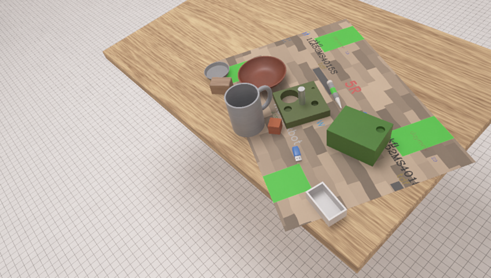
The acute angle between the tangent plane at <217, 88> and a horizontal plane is 88°.
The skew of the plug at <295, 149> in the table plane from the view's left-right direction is 82°.
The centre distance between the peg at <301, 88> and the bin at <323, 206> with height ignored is 249 millimetres.
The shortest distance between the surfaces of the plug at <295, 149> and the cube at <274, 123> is 47 millimetres.
